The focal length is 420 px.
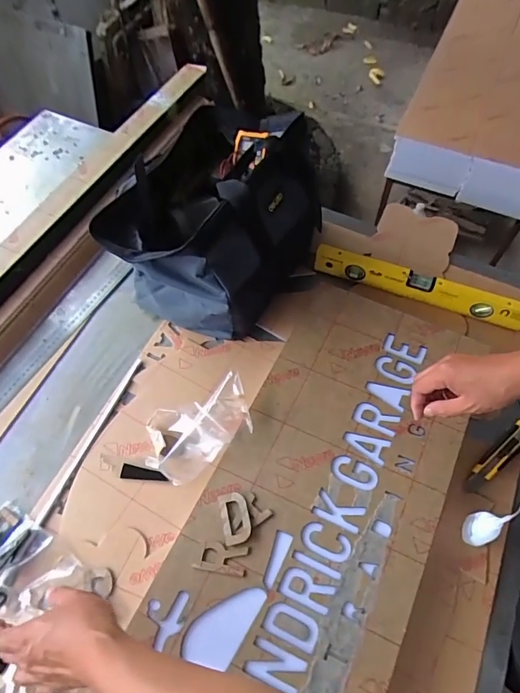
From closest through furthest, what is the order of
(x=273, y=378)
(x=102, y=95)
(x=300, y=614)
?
1. (x=300, y=614)
2. (x=273, y=378)
3. (x=102, y=95)

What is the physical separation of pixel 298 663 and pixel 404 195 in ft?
5.79

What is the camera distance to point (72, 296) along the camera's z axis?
0.80 meters

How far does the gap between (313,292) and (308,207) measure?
5.68 inches

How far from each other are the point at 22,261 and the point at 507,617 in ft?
3.09

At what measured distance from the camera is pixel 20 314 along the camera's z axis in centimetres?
75.5

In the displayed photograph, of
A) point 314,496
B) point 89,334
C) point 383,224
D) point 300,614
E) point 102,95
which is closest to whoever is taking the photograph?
point 300,614

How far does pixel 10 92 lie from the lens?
5.369ft

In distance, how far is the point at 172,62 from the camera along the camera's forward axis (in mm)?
1487

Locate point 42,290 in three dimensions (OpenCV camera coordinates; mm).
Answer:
(-384, -94, 790)

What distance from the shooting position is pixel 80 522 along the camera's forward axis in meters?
0.59

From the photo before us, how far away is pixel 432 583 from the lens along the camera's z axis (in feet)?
1.74

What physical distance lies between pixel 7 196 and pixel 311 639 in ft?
3.22

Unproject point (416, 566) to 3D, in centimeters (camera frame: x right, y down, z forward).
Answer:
(20.2, 28.4, 50.7)

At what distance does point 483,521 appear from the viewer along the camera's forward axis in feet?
1.72

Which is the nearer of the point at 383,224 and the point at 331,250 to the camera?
the point at 331,250

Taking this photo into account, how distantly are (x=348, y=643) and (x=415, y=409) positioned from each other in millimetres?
296

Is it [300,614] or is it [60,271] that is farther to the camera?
[60,271]

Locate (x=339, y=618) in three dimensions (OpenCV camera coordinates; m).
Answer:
(0.097, 0.333, 0.480)

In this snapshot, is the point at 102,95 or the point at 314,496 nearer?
the point at 314,496

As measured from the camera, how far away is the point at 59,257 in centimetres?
82.4

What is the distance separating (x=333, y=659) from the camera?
1.498 feet

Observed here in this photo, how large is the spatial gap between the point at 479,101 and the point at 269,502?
125.9cm
